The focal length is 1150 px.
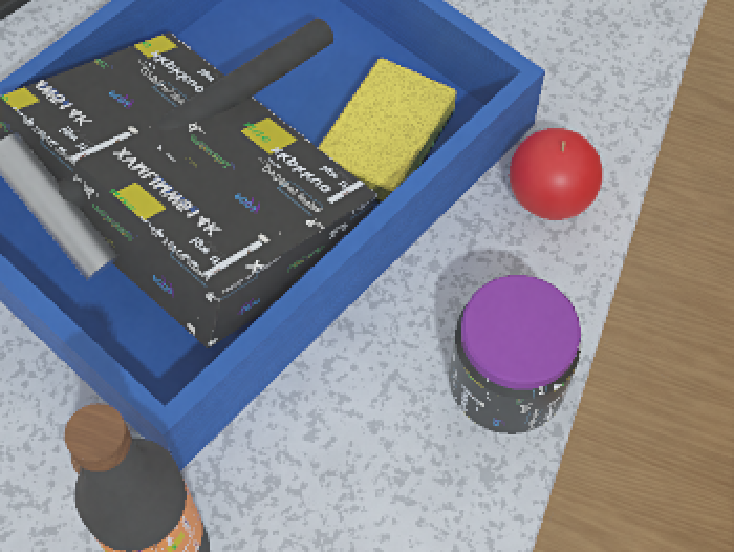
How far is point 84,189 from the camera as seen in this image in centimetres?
80.2

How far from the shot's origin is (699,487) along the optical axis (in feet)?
5.065

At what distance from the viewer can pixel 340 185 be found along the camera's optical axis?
0.849m

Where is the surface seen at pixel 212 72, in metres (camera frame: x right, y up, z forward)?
(-0.121, 0.160, 0.903)

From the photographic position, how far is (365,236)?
0.818 metres

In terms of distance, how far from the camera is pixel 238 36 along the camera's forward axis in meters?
0.993

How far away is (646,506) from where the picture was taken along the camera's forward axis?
1533mm

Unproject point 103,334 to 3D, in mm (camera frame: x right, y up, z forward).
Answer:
(-194, -43, 863)

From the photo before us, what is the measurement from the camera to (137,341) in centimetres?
86.0

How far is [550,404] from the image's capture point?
789 millimetres

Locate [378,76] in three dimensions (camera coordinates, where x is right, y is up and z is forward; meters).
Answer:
(0.009, 0.163, 0.935)

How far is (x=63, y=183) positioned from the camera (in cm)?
80.2
